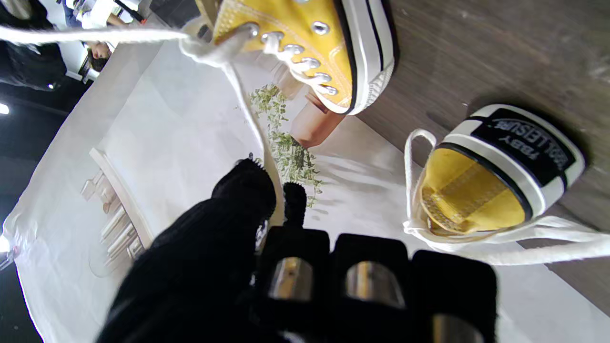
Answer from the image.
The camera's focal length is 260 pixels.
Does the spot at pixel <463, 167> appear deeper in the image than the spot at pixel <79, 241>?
nope
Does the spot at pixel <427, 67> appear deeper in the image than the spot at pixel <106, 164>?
nope
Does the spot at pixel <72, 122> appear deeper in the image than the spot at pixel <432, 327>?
yep
